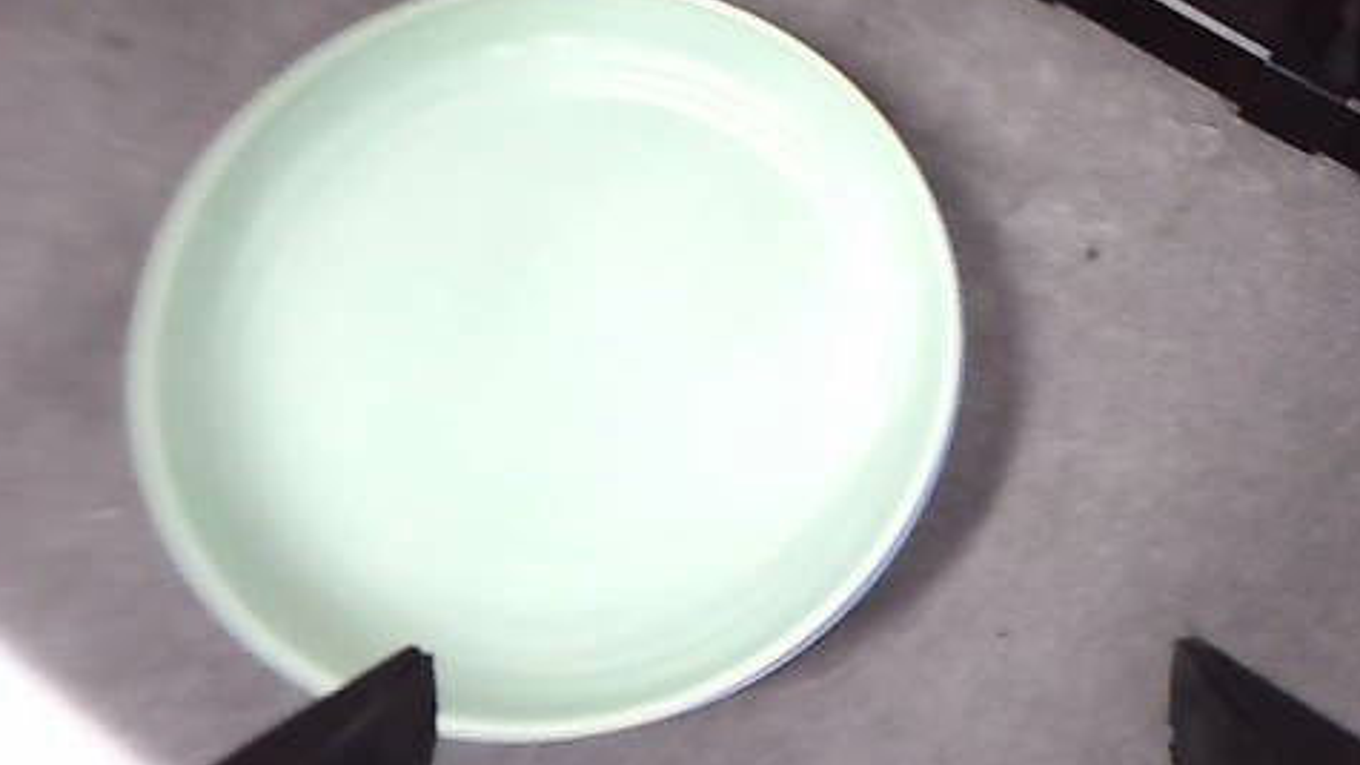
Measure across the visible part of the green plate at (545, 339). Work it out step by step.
Physical span ~ 21.0 cm
Edge pixels: (130, 358), (957, 358)
Span in the image = 957 - 130 = 827 px
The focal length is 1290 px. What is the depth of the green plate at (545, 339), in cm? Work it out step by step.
Distance from the camera = focal length * physical span / span in the image = 1290 * 21.0 / 827 = 32.8 cm
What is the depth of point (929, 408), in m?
0.327
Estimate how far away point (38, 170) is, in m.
0.387
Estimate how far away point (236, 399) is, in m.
0.339
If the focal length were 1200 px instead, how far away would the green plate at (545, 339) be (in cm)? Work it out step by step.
Distance from the camera = focal length * physical span / span in the image = 1200 * 21.0 / 827 = 30.5 cm
